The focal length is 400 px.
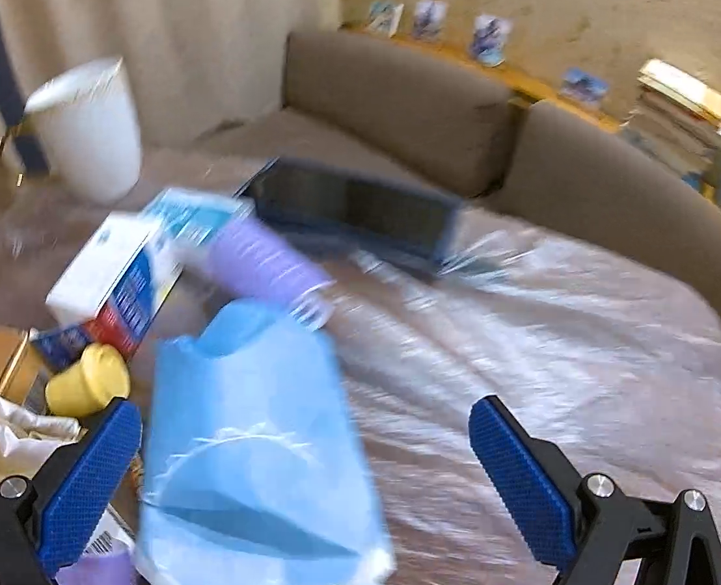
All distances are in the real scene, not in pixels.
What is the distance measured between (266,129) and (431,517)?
56.52 inches

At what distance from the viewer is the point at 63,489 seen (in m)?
0.058

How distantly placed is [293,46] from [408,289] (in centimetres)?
147.0

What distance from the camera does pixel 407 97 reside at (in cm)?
106.9

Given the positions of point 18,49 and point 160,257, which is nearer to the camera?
point 160,257

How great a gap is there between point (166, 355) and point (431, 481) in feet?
0.426

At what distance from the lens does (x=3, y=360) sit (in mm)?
143

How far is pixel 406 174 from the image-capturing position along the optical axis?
3.799ft

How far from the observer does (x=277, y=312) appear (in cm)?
17.0

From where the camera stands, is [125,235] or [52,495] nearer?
[52,495]

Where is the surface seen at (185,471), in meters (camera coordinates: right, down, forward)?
(-0.056, 0.060, 0.114)

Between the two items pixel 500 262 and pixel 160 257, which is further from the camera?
pixel 500 262

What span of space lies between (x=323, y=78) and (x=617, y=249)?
43.20 inches

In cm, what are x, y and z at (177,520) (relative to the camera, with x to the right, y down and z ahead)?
(-6.2, 8.2, 11.4)

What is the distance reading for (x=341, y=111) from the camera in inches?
50.68

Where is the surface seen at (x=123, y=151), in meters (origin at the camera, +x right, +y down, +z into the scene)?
(-0.197, -0.121, 0.280)

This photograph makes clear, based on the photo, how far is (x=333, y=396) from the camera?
0.154 metres

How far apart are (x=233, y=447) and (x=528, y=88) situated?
3.777ft

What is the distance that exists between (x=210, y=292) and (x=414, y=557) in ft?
0.623

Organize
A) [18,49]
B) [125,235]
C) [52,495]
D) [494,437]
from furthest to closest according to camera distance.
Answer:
[18,49]
[125,235]
[494,437]
[52,495]

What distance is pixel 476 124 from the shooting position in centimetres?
95.5

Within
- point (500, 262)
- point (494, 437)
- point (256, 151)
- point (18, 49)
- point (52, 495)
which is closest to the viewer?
point (52, 495)

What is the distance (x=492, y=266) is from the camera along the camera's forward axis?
253 millimetres
